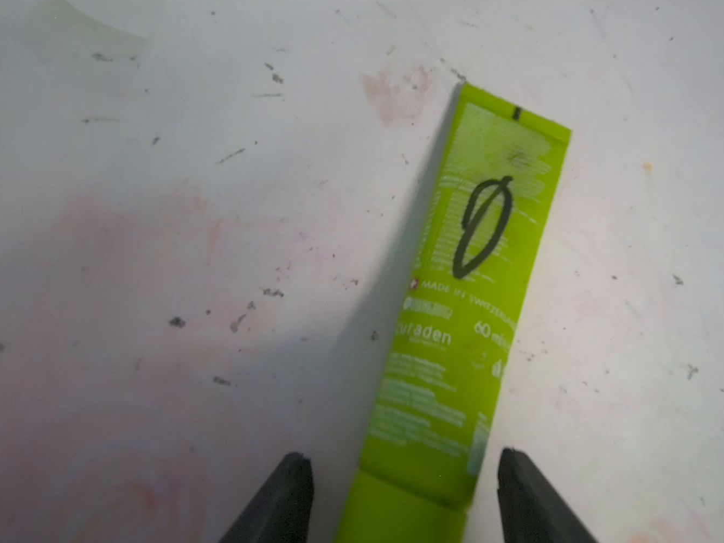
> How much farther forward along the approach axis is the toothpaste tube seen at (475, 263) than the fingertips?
36 mm
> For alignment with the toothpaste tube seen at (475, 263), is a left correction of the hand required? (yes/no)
No
